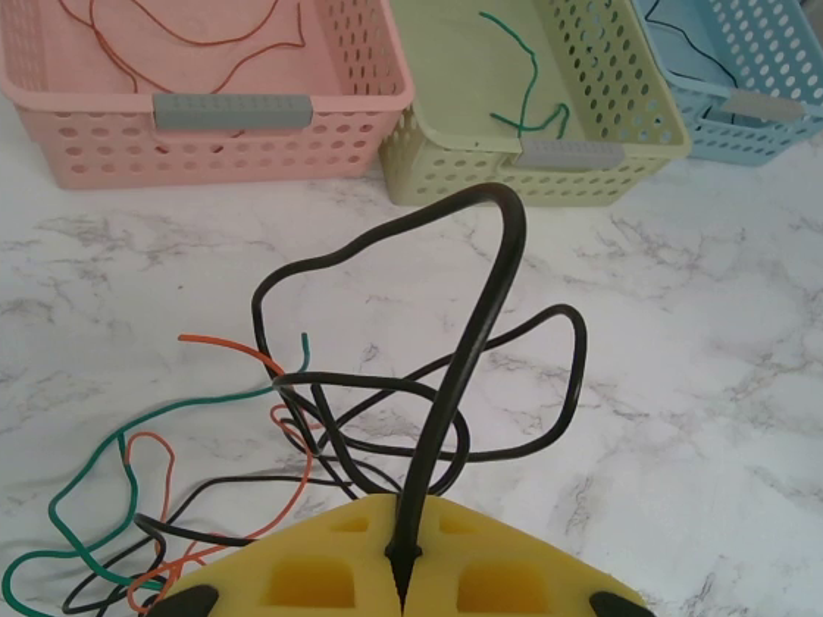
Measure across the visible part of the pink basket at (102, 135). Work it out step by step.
Real span: about 20.2 cm
Edge pixels: (5, 94), (412, 94)
Span in pixels = 412 - 5 = 407 px
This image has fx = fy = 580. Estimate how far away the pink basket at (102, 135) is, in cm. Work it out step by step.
Distance = focal length * real span / span in pixels = 580 * 20.2 / 407 = 28.8 cm
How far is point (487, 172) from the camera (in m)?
0.38
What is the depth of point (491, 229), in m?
0.42
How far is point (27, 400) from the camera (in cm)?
28.7
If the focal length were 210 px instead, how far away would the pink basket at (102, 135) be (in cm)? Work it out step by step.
Distance = focal length * real span / span in pixels = 210 * 20.2 / 407 = 10.4 cm
